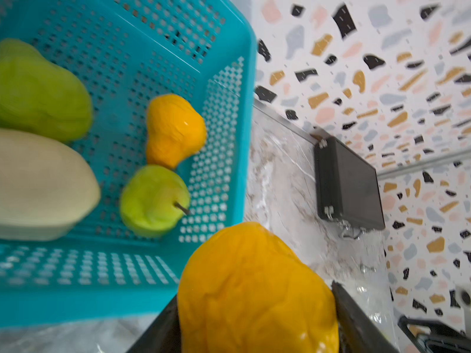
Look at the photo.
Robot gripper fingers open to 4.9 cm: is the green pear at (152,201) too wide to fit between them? yes
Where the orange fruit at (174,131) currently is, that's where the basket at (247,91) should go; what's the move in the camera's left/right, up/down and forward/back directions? left by 8.4 cm, down by 5.7 cm, back by 3.0 cm
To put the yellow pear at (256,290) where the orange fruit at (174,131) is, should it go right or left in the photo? left
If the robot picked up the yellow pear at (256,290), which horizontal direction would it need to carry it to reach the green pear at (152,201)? left
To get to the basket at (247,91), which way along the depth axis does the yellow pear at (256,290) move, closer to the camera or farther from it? farther
